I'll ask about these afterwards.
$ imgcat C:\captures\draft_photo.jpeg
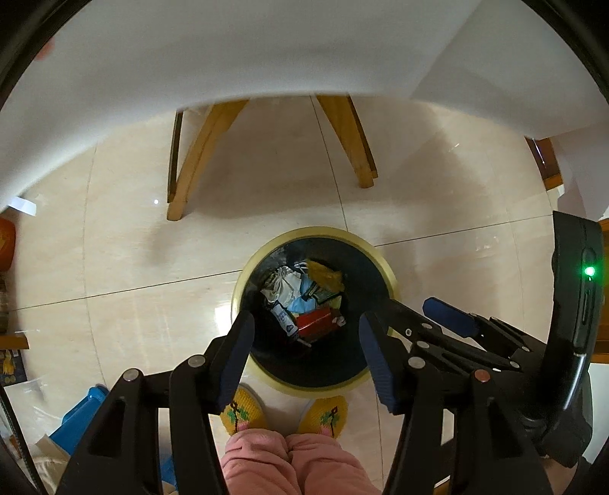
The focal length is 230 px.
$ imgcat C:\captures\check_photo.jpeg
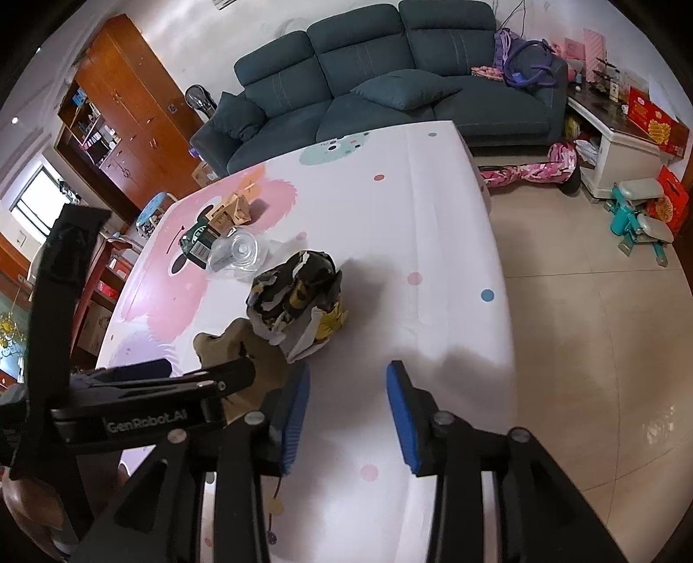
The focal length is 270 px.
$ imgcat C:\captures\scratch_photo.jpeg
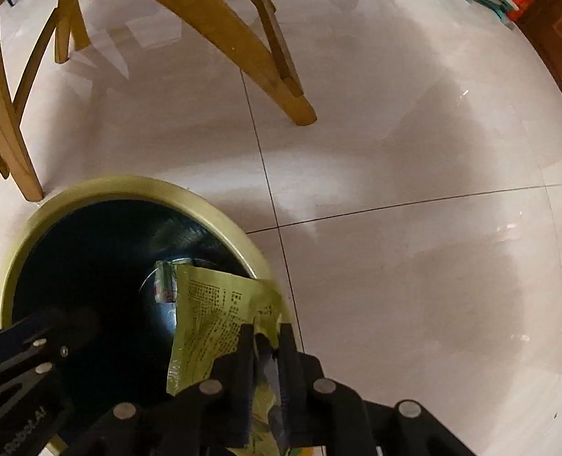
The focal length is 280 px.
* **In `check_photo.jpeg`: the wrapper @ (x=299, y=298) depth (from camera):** 17.5 centimeters
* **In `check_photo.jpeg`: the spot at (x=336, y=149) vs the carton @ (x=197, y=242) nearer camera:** The carton @ (x=197, y=242)
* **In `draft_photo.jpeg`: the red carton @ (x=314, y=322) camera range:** 47.6 centimeters
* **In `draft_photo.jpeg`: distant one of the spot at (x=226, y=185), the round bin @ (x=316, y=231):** The spot at (x=226, y=185)
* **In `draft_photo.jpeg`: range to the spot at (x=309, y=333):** 47.4 centimeters
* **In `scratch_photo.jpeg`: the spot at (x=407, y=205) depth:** 44.3 centimeters
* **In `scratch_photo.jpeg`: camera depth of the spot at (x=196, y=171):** 41.7 centimeters
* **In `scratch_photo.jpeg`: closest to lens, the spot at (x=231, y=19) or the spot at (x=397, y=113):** The spot at (x=231, y=19)
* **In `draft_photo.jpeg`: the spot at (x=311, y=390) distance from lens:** 28.4 centimeters
